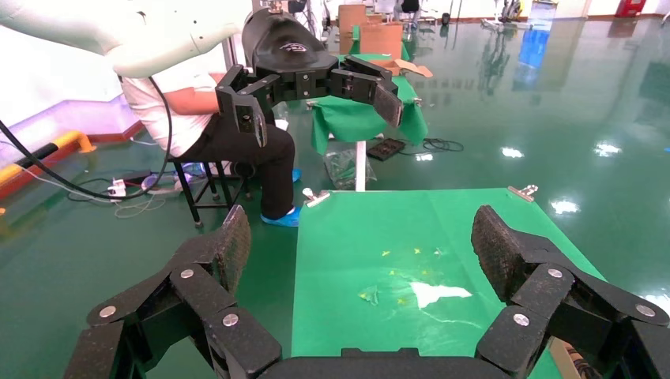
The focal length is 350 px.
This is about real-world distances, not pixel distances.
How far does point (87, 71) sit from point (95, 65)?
7.8cm

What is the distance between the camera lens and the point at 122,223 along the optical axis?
183.0 centimetres

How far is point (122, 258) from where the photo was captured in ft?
5.310

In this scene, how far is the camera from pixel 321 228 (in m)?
0.789

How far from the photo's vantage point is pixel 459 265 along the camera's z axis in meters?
0.684

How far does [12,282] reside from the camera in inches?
59.51

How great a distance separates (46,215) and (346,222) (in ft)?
6.496

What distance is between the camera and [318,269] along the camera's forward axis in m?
0.684

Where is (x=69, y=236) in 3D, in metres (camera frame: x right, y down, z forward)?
(-1.378, 0.222, 1.759)

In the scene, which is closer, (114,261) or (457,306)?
(457,306)

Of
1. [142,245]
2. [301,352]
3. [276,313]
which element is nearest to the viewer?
[301,352]

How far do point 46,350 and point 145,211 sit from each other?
828 millimetres

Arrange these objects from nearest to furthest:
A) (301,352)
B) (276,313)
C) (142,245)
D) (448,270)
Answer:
(301,352)
(448,270)
(276,313)
(142,245)

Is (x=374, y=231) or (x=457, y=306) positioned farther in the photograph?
(x=374, y=231)

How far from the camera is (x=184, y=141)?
3.811 ft

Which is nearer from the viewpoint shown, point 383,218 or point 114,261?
point 383,218

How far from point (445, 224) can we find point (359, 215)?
0.198 metres

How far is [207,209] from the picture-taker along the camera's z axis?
1920 mm

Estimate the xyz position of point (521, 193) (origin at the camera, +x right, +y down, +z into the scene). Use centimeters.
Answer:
(47.6, 0.1, 88.8)

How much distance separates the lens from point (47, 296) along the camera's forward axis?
1.445 m

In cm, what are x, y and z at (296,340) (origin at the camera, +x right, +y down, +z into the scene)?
(-6.6, 23.9, 55.8)

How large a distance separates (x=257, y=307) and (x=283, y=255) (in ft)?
0.997

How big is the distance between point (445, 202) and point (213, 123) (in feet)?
2.650
